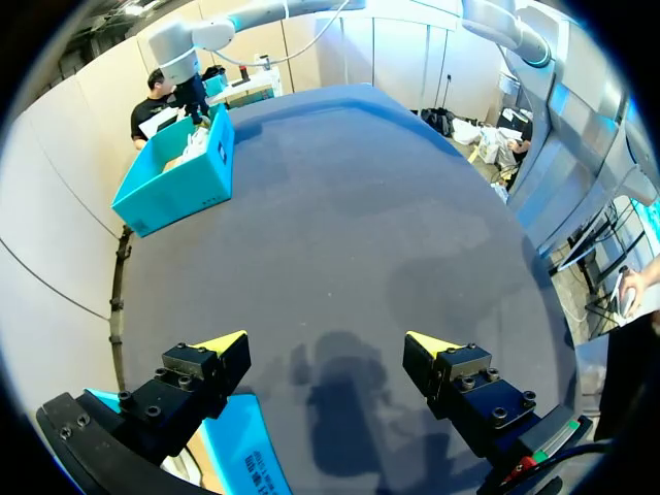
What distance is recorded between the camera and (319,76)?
5.410 feet

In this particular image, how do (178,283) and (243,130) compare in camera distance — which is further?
(243,130)

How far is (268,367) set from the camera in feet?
0.930

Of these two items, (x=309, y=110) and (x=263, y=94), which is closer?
(x=309, y=110)

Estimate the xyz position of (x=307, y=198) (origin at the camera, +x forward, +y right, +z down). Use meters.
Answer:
(0.443, -0.042, -0.112)

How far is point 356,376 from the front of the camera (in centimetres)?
27.0

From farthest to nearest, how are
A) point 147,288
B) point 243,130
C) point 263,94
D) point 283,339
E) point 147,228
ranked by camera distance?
point 263,94 > point 243,130 > point 147,228 > point 147,288 > point 283,339

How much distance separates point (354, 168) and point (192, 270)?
0.420m

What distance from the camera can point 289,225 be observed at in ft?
1.347

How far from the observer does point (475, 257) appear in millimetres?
347

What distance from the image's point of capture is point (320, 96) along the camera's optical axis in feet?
2.505

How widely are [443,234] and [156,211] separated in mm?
638

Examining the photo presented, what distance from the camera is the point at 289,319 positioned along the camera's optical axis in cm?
32.1

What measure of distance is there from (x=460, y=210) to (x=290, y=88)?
7.098 ft

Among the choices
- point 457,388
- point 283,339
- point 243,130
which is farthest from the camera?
point 243,130

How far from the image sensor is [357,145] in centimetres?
53.3

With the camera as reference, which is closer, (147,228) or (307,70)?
(147,228)

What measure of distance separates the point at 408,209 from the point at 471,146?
2275 mm

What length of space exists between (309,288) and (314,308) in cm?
3.5

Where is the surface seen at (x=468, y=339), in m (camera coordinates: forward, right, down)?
(0.276, 0.225, 0.140)

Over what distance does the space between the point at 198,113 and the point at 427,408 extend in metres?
0.830

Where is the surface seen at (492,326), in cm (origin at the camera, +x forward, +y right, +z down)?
(27.9, 28.1, 12.6)

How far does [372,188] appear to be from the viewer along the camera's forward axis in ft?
1.464
